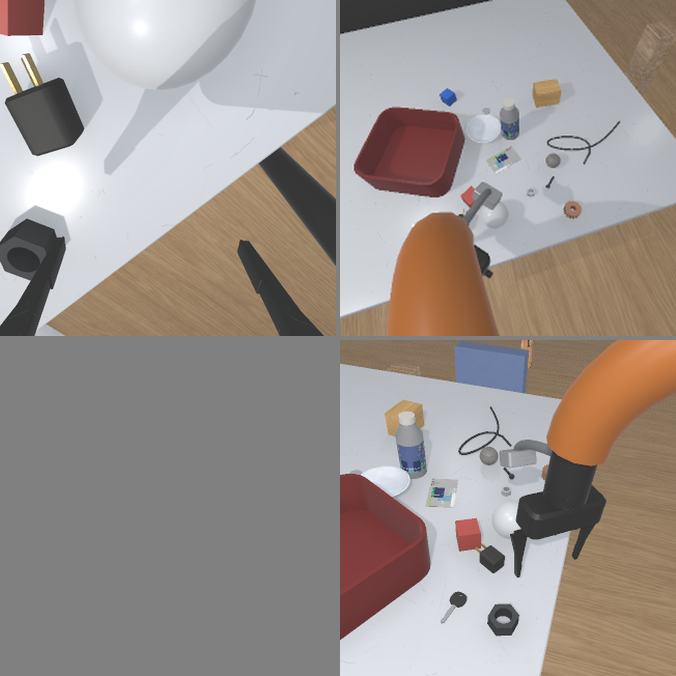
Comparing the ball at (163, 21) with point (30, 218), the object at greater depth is point (30, 218).
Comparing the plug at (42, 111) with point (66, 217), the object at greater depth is point (66, 217).
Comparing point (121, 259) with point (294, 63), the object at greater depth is point (121, 259).
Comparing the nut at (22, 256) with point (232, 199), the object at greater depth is point (232, 199).
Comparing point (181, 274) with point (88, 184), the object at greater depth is point (181, 274).
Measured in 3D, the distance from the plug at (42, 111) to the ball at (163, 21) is 8 cm.
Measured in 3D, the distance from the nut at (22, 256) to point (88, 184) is 9 cm.
